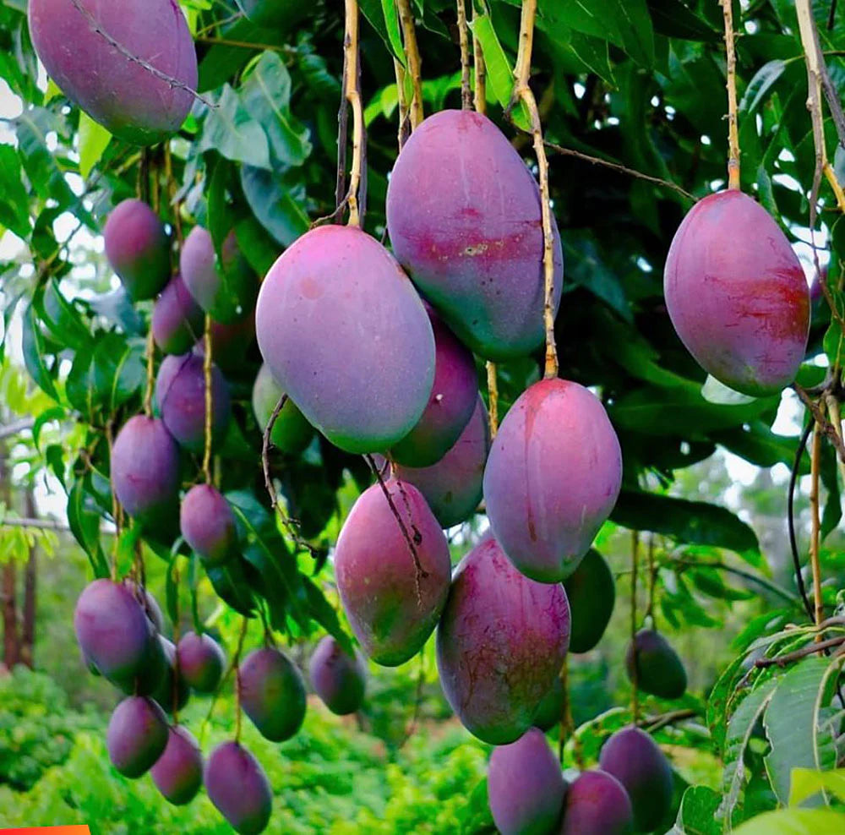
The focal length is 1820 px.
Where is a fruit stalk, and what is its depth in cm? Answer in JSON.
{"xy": [815, 526], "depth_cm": 95.5}
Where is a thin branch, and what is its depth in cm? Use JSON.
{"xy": [792, 519], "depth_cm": 116.2}
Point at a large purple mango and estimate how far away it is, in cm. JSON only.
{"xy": [473, 231], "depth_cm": 82.8}
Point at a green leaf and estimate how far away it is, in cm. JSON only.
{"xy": [684, 521], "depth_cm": 141.2}
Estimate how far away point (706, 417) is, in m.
1.368
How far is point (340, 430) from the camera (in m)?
0.796
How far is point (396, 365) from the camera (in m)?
0.788
